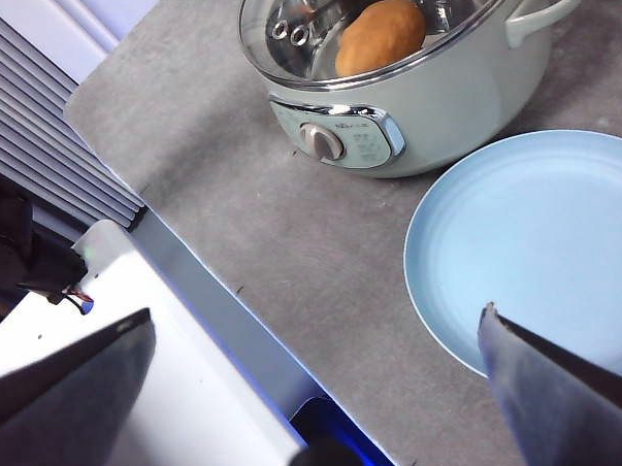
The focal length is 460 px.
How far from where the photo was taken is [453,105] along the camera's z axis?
0.34m

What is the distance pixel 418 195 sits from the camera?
41.5 centimetres

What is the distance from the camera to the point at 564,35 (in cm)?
42.3

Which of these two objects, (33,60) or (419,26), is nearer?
(419,26)

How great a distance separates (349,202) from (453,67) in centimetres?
16.7

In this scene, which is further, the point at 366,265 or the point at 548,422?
the point at 366,265

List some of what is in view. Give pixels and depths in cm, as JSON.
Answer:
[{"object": "steamer", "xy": [445, 99], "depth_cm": 33.1}, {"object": "golden-brown potato", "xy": [382, 34], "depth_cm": 37.5}]

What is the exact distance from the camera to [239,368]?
425 millimetres

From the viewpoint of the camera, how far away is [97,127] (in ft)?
2.30

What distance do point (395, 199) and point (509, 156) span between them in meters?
0.10

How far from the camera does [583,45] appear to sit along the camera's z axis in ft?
1.34

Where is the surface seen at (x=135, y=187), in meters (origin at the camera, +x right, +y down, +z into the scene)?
(-0.222, -0.058, 0.595)

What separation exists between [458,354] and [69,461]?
0.28m

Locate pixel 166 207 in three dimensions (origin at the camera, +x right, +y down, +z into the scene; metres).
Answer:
(-0.171, -0.030, 0.553)

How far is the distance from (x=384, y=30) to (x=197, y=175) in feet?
0.93

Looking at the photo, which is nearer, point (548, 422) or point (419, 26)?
point (548, 422)

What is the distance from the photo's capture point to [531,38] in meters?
0.33

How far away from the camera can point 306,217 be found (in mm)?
459
